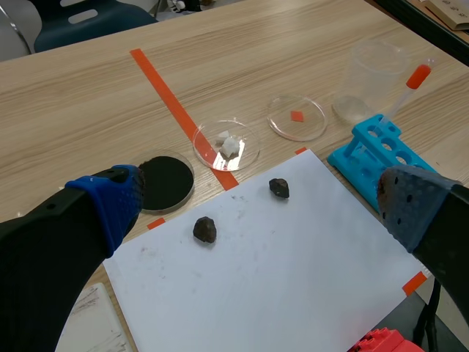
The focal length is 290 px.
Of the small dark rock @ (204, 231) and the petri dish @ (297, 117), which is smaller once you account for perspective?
the small dark rock
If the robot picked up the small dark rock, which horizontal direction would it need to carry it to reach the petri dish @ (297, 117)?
right
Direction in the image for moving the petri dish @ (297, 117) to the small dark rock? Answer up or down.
down
